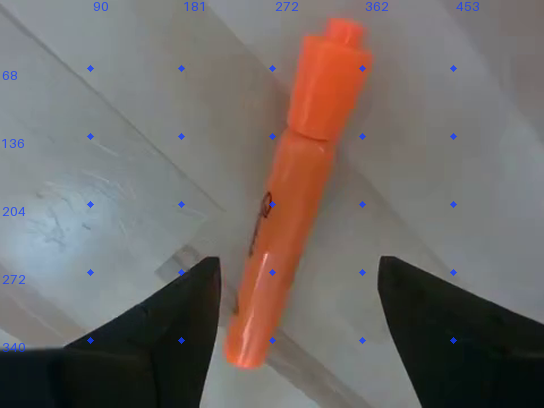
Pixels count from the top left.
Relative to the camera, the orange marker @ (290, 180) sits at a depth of 11 cm.
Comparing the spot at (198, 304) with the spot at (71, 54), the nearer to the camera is the spot at (198, 304).
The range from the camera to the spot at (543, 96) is 10 cm.
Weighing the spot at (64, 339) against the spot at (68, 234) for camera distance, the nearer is the spot at (68, 234).
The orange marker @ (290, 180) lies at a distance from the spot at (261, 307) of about 5 cm.
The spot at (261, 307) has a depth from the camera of 13 cm.
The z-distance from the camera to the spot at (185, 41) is 11 cm.
